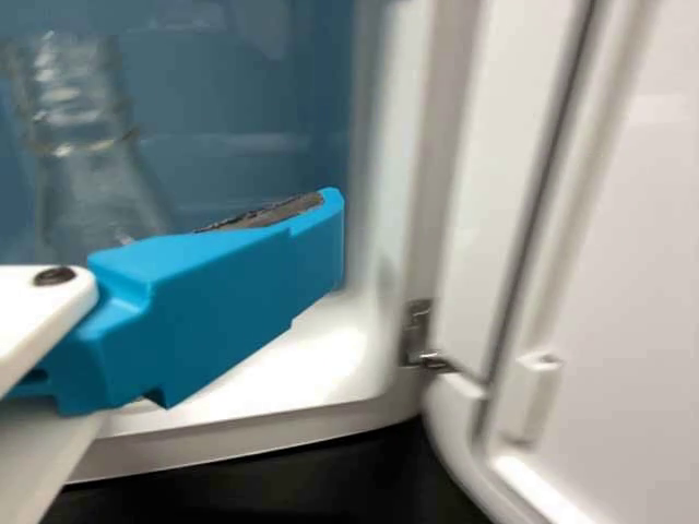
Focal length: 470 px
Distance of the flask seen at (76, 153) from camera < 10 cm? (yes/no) No.
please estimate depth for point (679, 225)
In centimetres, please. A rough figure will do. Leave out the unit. 10
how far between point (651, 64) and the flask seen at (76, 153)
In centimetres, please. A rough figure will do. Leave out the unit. 18
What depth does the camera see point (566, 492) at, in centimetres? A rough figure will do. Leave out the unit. 14
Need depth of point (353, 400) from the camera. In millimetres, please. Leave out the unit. 186
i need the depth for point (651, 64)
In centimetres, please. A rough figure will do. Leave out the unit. 10
